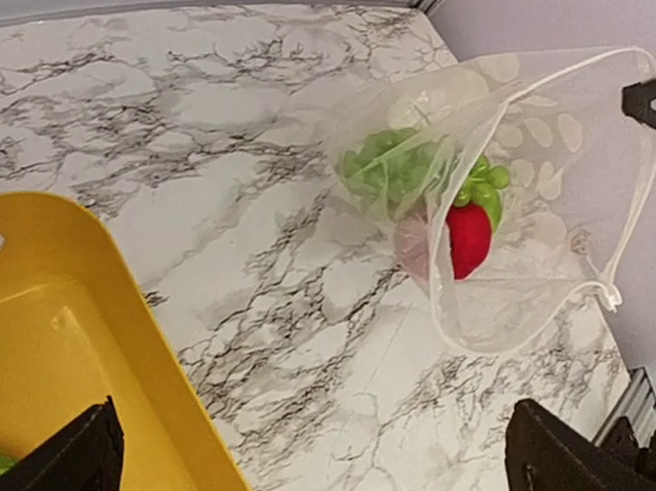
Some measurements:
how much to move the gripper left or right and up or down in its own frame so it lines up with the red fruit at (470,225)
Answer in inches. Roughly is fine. 5in to the right, then 3in down.
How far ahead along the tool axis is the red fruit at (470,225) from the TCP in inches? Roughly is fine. 9in.
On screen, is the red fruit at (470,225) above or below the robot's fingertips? Above.
